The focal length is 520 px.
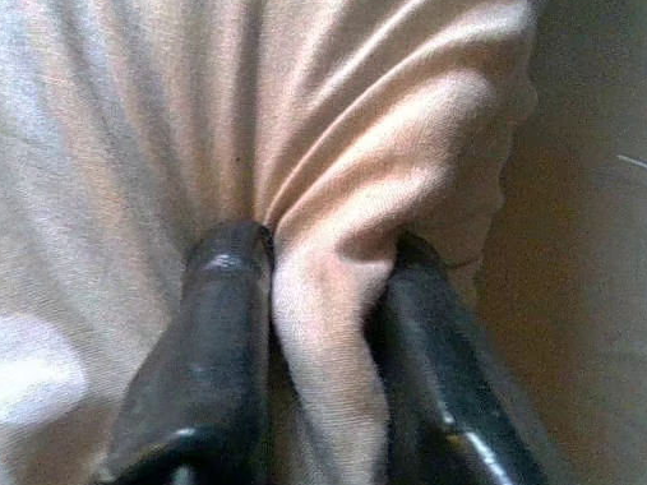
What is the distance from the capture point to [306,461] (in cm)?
7.0

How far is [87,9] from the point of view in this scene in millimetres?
83

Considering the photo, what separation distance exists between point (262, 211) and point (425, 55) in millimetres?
36

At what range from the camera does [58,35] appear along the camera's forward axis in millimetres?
82

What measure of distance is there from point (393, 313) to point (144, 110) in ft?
0.178

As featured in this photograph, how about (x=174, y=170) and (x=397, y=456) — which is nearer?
(x=397, y=456)

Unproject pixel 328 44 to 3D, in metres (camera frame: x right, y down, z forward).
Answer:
(0.001, -0.032, 0.084)

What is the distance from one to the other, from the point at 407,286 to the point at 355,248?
0.010 m

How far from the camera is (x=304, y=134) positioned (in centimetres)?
8.6

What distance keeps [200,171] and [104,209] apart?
1.8cm

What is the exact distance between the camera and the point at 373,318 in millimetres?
71

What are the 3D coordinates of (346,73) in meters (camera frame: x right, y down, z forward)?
(0.004, -0.027, 0.084)

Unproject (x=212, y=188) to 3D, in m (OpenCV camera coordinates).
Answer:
(-0.020, -0.010, 0.090)

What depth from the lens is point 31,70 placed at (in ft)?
0.269

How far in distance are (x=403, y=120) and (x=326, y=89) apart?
0.015 meters

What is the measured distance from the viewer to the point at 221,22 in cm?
8.6

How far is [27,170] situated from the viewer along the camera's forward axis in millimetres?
82

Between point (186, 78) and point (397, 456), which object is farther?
point (186, 78)

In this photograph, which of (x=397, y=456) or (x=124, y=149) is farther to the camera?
(x=124, y=149)

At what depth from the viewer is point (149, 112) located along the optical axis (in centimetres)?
8.6

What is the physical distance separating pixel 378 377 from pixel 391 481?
0.013 metres
